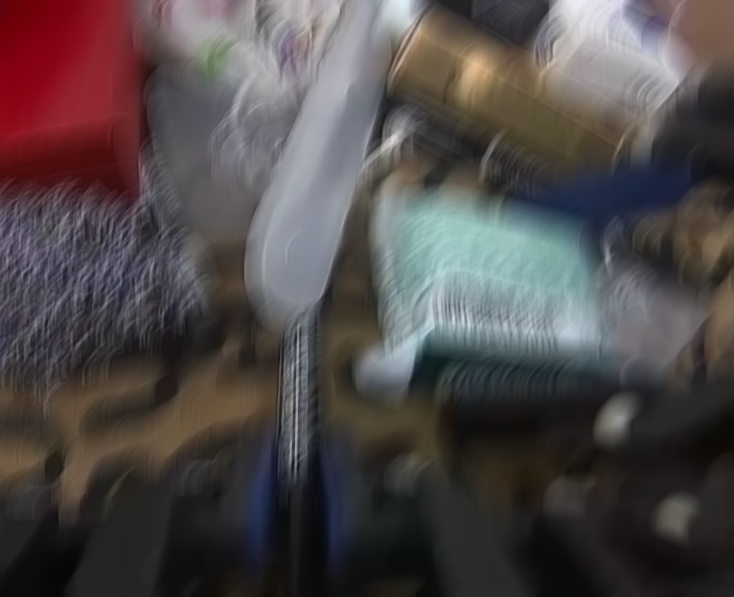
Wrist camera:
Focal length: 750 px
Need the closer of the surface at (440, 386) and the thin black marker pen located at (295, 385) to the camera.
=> The thin black marker pen located at (295, 385)
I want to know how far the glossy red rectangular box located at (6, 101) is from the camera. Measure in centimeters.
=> About 16.3 centimetres
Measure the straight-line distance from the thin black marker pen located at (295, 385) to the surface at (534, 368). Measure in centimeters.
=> About 6.0 centimetres
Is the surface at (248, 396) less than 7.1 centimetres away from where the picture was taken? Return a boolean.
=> False
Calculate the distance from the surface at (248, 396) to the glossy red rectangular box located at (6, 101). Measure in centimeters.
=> About 9.5 centimetres
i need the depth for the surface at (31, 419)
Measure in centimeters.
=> About 15.4 centimetres
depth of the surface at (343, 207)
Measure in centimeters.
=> About 18.8 centimetres
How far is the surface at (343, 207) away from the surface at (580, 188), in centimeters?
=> About 6.7 centimetres
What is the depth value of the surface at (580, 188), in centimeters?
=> About 19.9 centimetres
